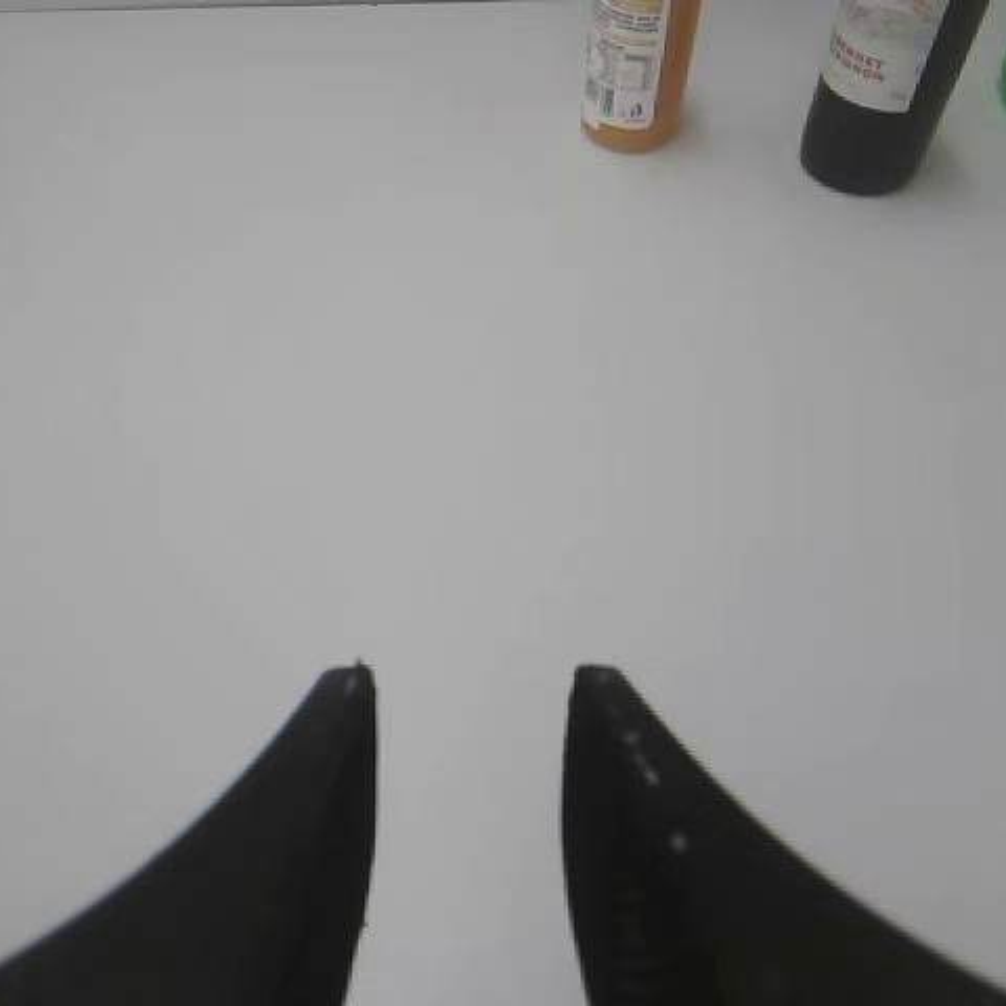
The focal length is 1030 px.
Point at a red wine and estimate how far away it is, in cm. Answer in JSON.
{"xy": [898, 51], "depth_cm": 45.0}
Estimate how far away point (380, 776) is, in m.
0.33
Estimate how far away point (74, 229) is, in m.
0.50
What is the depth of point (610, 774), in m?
0.09
